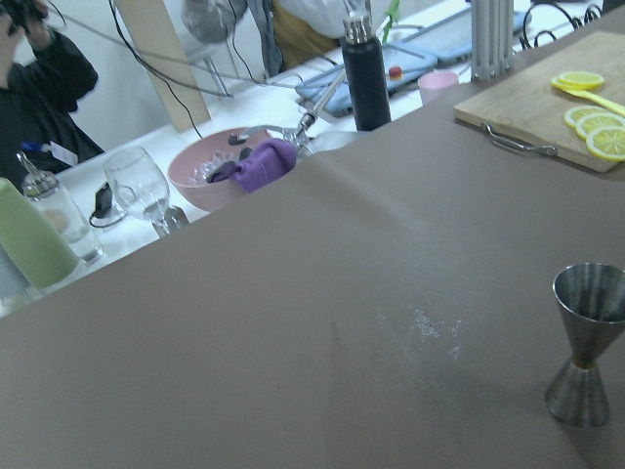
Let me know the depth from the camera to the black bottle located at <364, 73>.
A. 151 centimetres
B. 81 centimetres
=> B
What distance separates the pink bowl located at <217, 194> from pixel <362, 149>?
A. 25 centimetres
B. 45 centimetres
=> A
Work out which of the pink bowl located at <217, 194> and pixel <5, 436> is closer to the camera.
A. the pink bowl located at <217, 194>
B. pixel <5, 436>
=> B
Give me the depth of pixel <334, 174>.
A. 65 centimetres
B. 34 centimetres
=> A
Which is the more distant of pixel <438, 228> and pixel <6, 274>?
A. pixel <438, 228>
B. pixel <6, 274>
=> B
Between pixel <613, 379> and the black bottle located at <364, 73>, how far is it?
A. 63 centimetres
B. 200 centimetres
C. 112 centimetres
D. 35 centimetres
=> A
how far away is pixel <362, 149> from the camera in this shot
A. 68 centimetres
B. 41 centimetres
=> A
